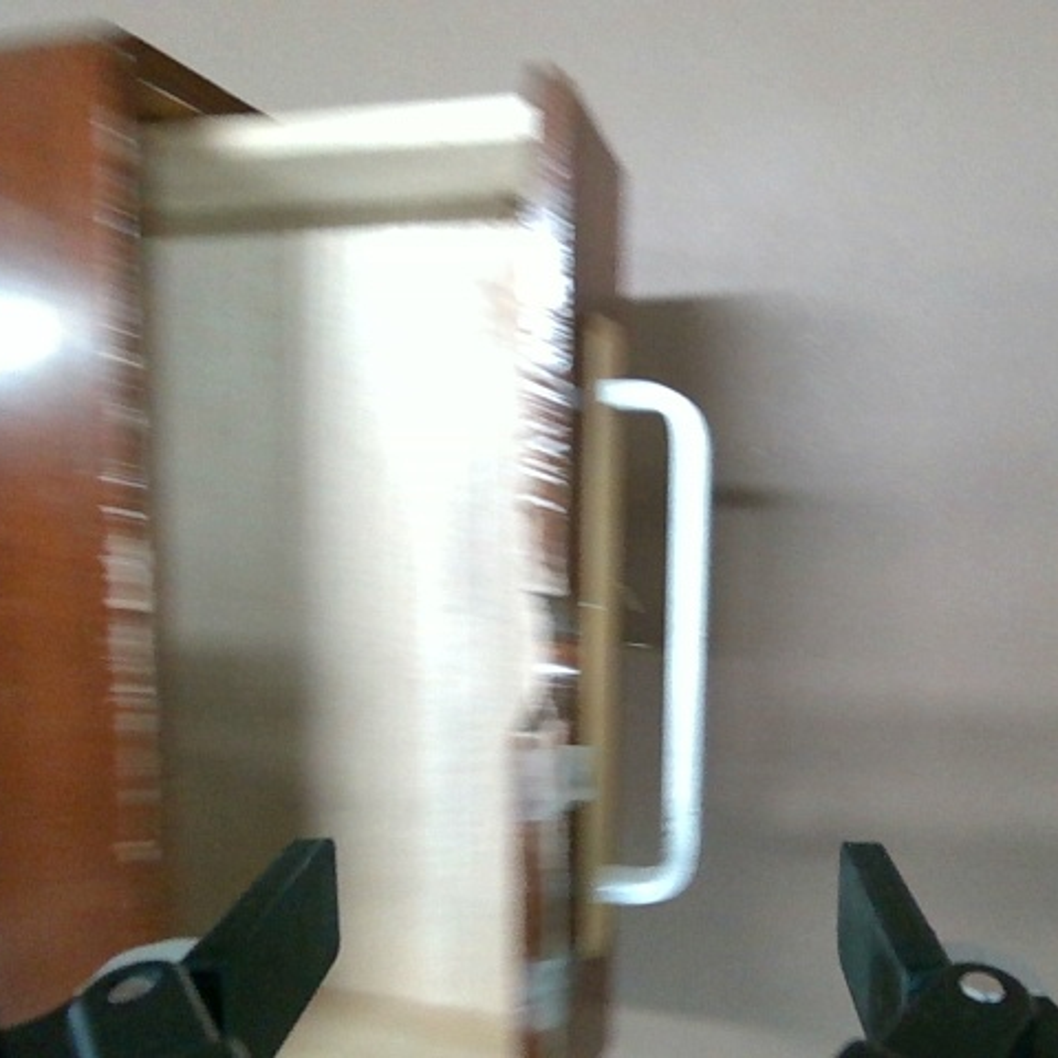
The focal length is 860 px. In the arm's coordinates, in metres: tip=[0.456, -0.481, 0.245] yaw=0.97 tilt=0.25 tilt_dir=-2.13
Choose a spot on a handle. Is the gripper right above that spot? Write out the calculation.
Handle: pixel (688, 671)
Going straight down, the gripper lands at: (754, 616)
Error right in the picture ~ -0.002 m
Error up in the picture ~ 0.011 m, ignoring height (the point only appears below the landing spot because of the viewpoint)
Picture right, in the arm's axes = (cos(yaw), sin(yaw)) = (cos(0.97), sin(0.97)) = (0.565, 0.825)
Picture up, in the arm's axes = (-sin(yaw), cos(yaw)) = (-0.825, 0.565)
Move = error right * picture right + error up * picture up = -0.002 * (0.565, 0.825) + 0.011 * (-0.825, 0.565) = (-0.010, 0.005) m
Goal = tip + move = (0.456, -0.481) + (-0.010, 0.005) = (0.446, -0.476) m
Distance to move = sqrt((-0.010)**2 + 0.005**2) = 0.011 m
Lined up (within 0.02 m)? 0.011 < 0.02, so yes
